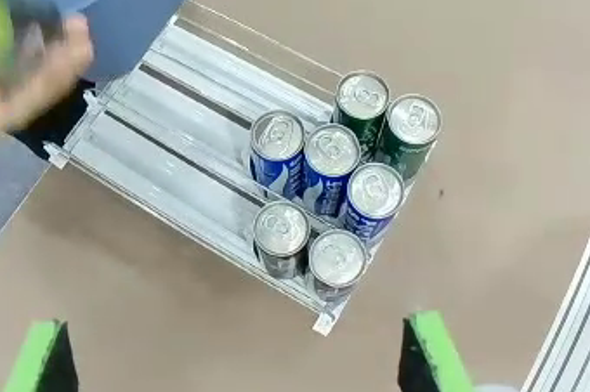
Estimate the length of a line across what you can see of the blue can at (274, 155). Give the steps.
Real span ~ 4.7 cm
Edges: (250, 155), (302, 155)
Apparent span = 302 - 250 = 52 px
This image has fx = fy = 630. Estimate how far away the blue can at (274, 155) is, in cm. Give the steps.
Depth = focal length * real span / apparent span = 630 * 4.7 / 52 = 56.9 cm
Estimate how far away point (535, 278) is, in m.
0.636
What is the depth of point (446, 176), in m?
0.689
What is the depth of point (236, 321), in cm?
64.3
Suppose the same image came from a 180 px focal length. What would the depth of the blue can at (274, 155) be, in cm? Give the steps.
Depth = focal length * real span / apparent span = 180 * 4.7 / 52 = 16.3 cm
